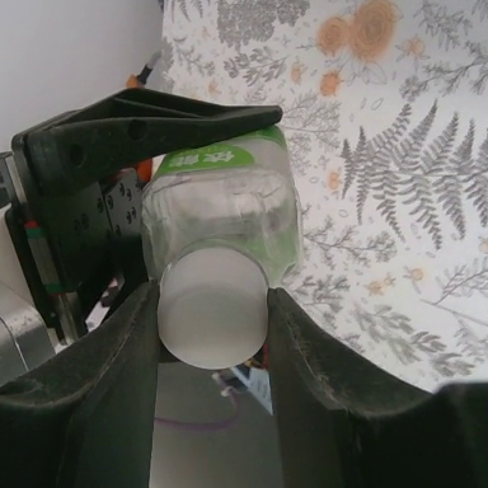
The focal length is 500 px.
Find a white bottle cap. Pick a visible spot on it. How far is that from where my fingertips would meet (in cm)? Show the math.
Where the fingertips would meet: at (215, 294), depth: about 14.9 cm
White bottle cap: at (212, 315), depth: about 13.8 cm
Ahead = object depth - fingertip depth = 13.8 - 14.9 = -1.1 cm
Right of the fingertips: about -0.1 cm
Down from the fingertips: about 0.4 cm
Straight-line distance = sqrt(ahead^2 + right^2 + down^2) = sqrt((-1.1)^2 + (-0.1)^2 + 0.4^2) = 1.2 cm
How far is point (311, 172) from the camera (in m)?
0.449
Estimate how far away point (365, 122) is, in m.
0.393
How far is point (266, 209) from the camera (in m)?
0.176
